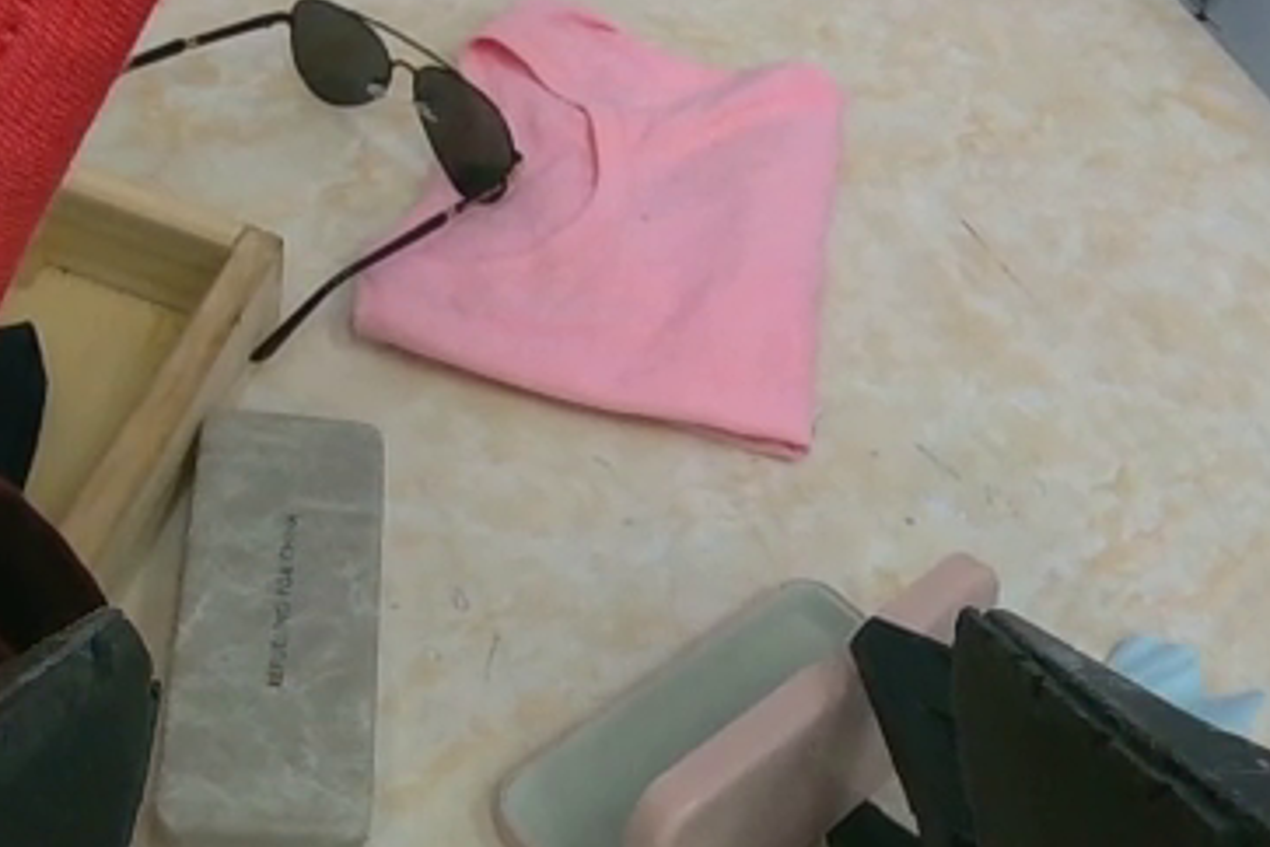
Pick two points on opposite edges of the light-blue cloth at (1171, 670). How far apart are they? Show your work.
True span ~ 6.1 cm
Edge pixels: (1121, 642), (1256, 717)
Apparent span = sqrt((1256 - 1121)**2 + (717 - 642)**2) = 154 px
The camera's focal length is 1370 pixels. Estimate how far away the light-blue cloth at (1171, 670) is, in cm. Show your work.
Depth = focal length * true span / apparent span = 1370 * 6.1 / 154 = 54.3 cm
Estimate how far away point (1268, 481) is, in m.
0.63
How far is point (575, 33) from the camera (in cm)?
68.4
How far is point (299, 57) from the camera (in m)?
0.65
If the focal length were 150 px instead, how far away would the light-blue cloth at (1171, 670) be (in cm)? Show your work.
Depth = focal length * true span / apparent span = 150 * 6.1 / 154 = 5.9 cm
